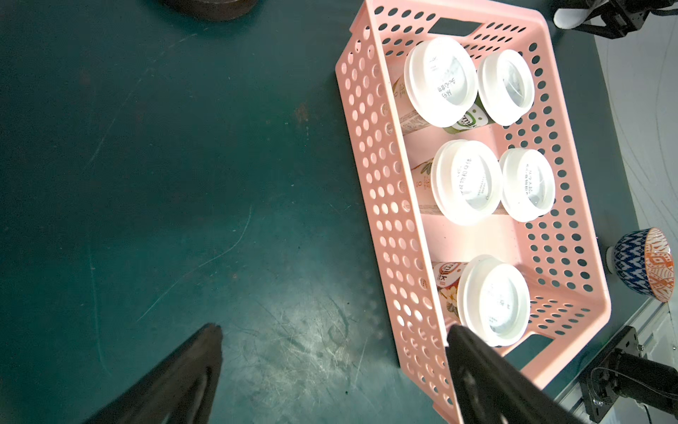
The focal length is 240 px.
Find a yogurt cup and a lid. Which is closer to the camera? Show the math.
Yogurt cup: at (436, 87), depth ≈ 20.3 cm
Lid: at (528, 196), depth ≈ 24.4 cm
Compare the depths: 20.3 < 24.4
Answer: yogurt cup
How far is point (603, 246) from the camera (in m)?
0.445
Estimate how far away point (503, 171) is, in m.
0.235
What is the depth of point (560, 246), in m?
0.299
